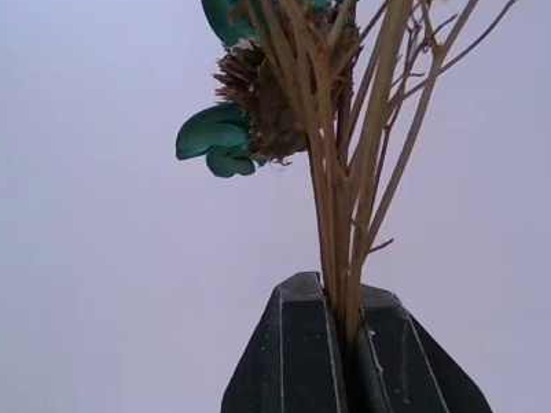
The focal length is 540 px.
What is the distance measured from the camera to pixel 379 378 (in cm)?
6.6

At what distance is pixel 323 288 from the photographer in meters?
0.085

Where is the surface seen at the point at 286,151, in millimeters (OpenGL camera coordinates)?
(2, 10, -99)

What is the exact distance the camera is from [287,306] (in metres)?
0.078

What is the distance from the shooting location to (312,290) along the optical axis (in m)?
0.083

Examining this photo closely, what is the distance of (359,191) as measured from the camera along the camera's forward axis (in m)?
0.084

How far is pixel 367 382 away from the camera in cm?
6.7

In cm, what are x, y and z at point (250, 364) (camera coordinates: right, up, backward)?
(-0.3, -2.1, -7.1)

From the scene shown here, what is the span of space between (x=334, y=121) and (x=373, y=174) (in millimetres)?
10

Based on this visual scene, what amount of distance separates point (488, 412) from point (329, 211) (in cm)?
3.6

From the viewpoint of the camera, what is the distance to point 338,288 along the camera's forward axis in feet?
0.267

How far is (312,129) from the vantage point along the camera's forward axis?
3.40 inches

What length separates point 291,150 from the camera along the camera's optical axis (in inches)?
3.89

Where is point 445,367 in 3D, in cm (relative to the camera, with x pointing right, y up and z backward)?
(2.3, -2.1, -7.0)

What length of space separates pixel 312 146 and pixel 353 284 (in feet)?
0.075
